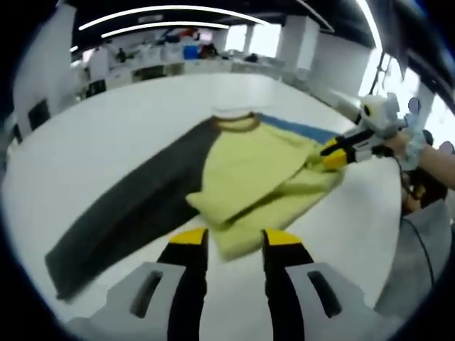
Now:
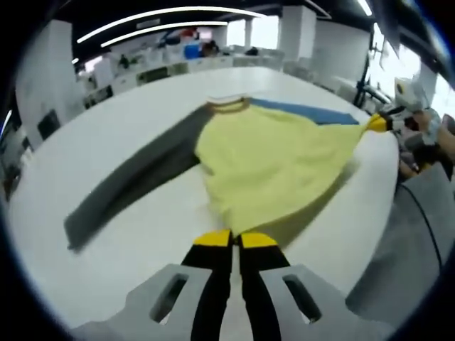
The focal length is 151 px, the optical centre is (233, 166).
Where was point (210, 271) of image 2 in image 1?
on the gripper
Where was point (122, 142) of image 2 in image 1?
[106, 158]
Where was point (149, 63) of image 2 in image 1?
[146, 60]
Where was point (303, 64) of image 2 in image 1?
[301, 75]
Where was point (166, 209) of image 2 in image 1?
hidden
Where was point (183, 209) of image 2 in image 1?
hidden
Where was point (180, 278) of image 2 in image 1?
on the gripper
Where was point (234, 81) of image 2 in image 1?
[238, 89]
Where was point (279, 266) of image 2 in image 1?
on the gripper
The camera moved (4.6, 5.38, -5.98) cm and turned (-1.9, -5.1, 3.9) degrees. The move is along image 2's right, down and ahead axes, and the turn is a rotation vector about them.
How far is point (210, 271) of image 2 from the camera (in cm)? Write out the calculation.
Match in image 1: it moves with the camera, so can't triangulate
Depth ≈ 6.1 cm
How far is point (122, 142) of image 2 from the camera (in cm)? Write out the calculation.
Match in image 1: (106, 158)
Lens distortion: too large to triangulate
Depth ≈ 29.8 cm
